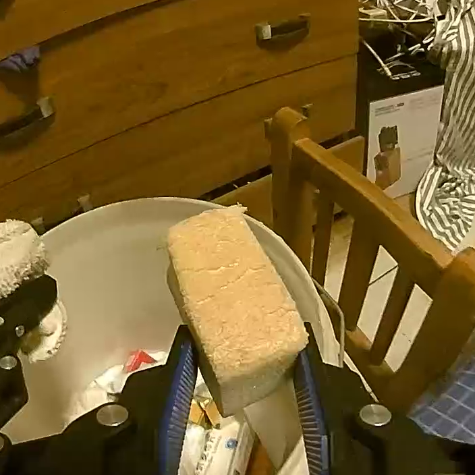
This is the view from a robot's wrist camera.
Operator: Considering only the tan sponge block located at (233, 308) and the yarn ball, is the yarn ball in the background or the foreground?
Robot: The background.
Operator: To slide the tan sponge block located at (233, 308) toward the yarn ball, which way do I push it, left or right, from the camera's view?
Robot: Left.
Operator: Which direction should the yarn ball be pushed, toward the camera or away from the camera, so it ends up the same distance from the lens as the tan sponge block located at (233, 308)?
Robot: Toward the camera.
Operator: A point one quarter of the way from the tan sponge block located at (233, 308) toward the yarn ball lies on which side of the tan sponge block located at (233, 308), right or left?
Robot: Left.
